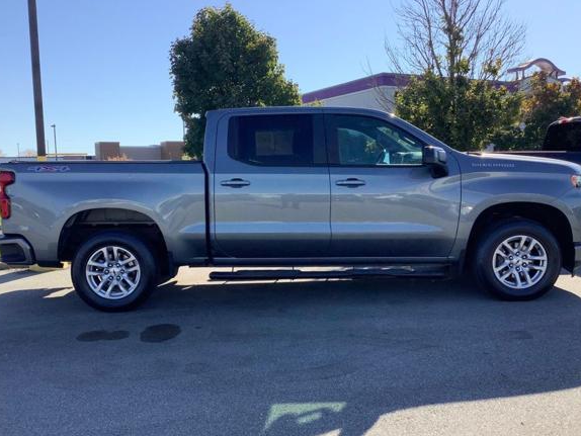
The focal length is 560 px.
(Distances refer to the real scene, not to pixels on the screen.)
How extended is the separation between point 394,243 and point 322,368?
2100 millimetres

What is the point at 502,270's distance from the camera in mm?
6152

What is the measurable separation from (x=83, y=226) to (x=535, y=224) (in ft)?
16.4

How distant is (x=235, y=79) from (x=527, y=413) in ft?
52.2

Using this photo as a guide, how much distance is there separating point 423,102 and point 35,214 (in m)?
9.76

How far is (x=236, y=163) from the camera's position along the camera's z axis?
19.7 ft

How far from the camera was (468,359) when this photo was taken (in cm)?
451

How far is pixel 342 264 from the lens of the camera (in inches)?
241

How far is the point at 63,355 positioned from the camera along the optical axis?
4870mm

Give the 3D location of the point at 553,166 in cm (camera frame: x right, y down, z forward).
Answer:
(284, -56, 611)

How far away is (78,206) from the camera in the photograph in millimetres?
5943

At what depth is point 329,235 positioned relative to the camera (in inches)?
235

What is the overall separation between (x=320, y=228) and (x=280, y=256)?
55 cm

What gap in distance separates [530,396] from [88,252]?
14.7 ft

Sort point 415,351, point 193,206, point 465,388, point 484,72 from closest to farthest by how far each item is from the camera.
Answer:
point 465,388 → point 415,351 → point 193,206 → point 484,72

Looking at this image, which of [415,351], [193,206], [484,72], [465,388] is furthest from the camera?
[484,72]

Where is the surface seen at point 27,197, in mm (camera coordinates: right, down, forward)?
(-2805, -216, 5952)

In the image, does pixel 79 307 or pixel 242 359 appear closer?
pixel 242 359

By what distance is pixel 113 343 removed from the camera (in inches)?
203

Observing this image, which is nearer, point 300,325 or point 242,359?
point 242,359

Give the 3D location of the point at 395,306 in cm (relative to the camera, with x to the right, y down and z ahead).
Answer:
(114, 96, 613)

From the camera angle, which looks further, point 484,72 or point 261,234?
point 484,72

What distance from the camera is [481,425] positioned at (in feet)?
11.4
